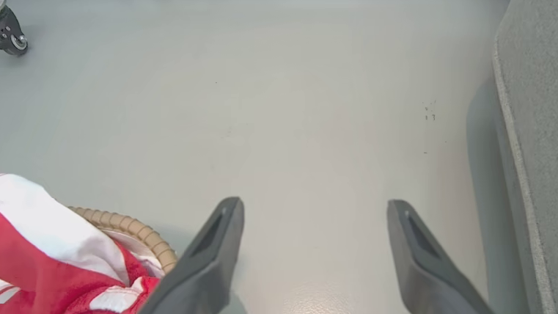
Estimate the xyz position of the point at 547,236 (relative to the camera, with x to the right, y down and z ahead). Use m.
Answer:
(0.166, 0.049, 0.209)

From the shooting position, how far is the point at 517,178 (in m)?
0.253

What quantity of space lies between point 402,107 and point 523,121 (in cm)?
19.0

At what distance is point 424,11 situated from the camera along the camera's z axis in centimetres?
51.3

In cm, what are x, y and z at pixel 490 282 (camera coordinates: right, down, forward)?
(19.8, 11.7, 31.9)

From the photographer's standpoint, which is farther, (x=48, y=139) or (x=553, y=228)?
(x=48, y=139)

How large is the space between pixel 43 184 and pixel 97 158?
0.070m

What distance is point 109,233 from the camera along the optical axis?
23.8 centimetres

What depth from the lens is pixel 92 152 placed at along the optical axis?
465 mm

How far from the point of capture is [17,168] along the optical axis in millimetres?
471

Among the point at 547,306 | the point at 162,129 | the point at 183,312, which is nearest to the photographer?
the point at 183,312

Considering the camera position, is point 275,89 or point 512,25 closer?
point 512,25

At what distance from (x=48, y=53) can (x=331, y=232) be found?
0.514 meters

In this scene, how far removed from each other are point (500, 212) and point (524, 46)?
17.5 centimetres

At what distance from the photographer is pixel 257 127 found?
0.448 metres

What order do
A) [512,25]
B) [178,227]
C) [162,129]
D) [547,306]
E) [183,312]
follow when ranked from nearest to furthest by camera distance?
1. [183,312]
2. [547,306]
3. [512,25]
4. [178,227]
5. [162,129]

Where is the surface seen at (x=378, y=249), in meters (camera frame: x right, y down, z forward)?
(0.100, 0.093, 0.350)

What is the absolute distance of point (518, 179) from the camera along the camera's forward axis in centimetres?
25.3

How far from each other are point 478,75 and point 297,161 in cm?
25.5

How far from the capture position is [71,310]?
8.58 inches

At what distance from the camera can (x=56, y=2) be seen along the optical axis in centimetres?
64.2

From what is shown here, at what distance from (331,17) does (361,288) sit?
382 millimetres
